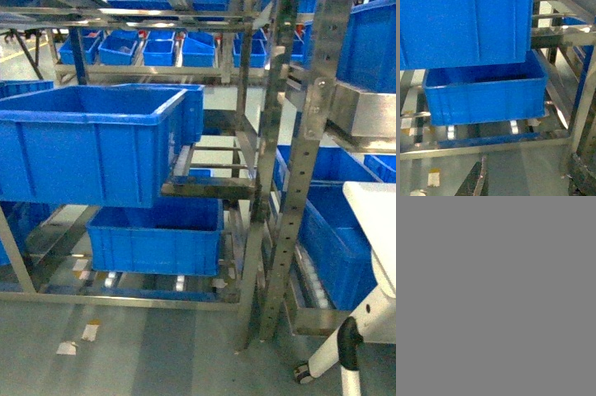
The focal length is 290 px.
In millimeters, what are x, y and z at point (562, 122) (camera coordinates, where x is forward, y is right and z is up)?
(1060, 236, -90)

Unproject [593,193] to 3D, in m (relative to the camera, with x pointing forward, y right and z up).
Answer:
(0.076, 0.026, -0.026)

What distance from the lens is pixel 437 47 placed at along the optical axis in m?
0.518

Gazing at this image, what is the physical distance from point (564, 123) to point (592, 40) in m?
0.404

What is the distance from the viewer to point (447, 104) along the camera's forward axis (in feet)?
3.219

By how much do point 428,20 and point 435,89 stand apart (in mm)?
480

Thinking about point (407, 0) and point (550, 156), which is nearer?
point (407, 0)

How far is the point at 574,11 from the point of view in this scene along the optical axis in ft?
2.824

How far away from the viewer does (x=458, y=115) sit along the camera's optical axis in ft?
3.319

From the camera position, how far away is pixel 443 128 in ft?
4.420

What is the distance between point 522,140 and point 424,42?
556mm

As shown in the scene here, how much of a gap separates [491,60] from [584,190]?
1.558ft

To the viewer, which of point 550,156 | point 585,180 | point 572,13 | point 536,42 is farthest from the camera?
point 550,156

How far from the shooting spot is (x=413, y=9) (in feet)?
1.557

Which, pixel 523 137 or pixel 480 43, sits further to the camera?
pixel 523 137

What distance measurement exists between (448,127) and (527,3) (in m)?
0.651

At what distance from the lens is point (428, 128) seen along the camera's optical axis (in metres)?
1.360

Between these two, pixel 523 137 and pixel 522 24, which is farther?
pixel 523 137

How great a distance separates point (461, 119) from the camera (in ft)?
3.345

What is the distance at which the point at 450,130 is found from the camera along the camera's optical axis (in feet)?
3.335

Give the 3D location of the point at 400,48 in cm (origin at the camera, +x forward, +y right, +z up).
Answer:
(50.8, -17.0, 8.5)

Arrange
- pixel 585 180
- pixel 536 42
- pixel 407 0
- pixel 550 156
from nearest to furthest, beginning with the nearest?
pixel 585 180, pixel 407 0, pixel 536 42, pixel 550 156

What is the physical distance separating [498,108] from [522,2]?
560mm
